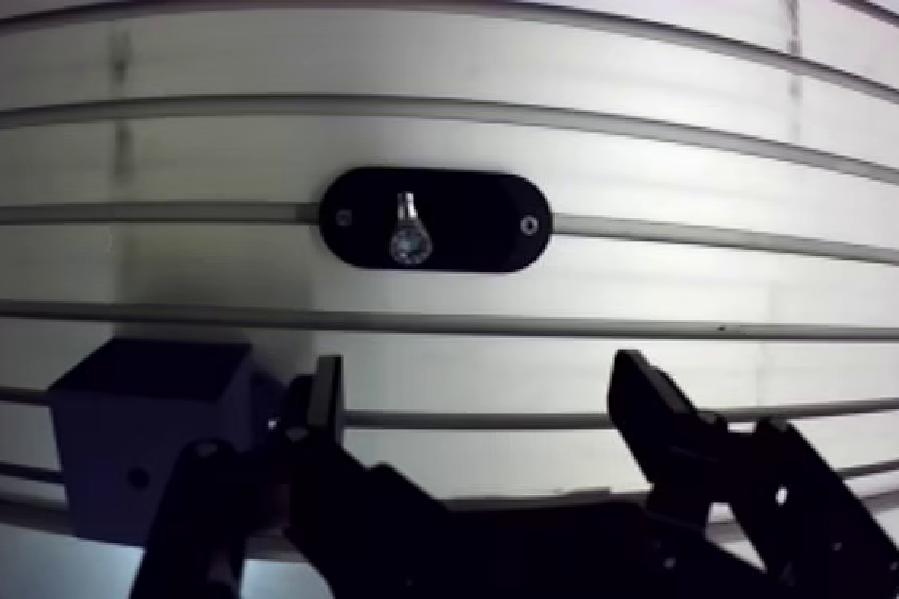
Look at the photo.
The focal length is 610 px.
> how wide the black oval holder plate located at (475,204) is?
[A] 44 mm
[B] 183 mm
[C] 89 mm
A
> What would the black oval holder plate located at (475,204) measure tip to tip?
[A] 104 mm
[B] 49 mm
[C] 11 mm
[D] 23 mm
A
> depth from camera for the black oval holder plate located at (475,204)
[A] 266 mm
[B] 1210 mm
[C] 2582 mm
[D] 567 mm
A
